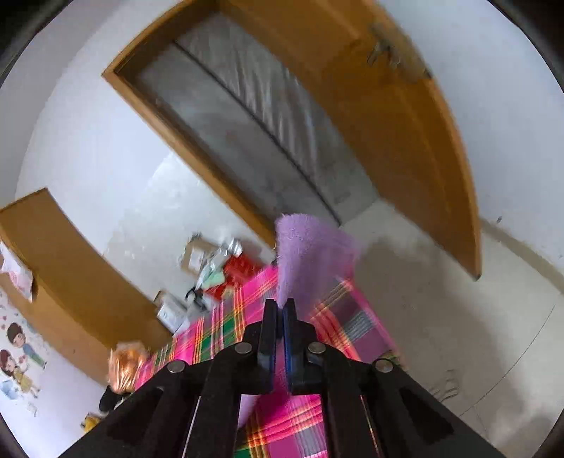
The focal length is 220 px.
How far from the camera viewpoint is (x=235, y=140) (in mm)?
1250

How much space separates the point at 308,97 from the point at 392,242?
1.065 meters

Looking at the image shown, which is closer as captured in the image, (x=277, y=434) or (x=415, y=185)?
(x=277, y=434)

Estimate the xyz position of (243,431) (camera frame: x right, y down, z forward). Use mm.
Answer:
(-46, 228, 194)

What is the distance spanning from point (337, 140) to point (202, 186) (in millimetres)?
952

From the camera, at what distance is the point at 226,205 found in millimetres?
1186

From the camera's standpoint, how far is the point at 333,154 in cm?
139.3

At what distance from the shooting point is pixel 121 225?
1.107 m

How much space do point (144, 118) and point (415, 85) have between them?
120.4 centimetres

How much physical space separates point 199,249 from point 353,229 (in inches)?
38.46

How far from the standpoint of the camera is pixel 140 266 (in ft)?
4.193

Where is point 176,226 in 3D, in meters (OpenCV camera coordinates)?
(-0.619, -0.125, 1.194)

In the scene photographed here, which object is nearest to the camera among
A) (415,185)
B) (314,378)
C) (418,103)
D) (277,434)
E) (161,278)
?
(314,378)

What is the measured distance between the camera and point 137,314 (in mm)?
1199

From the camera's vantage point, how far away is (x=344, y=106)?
2.869 feet

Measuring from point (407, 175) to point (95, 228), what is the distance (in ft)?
6.006

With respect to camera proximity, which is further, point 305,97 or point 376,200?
point 376,200

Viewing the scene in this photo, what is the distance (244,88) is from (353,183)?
1.031 m

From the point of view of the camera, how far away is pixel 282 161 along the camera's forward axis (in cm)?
137.6

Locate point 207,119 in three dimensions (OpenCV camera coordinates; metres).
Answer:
(-0.458, -0.813, 1.149)

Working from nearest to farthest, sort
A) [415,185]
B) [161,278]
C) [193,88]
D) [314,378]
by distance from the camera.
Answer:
1. [314,378]
2. [415,185]
3. [193,88]
4. [161,278]

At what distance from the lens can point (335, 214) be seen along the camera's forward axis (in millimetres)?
1639

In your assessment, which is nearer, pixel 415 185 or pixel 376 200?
pixel 415 185
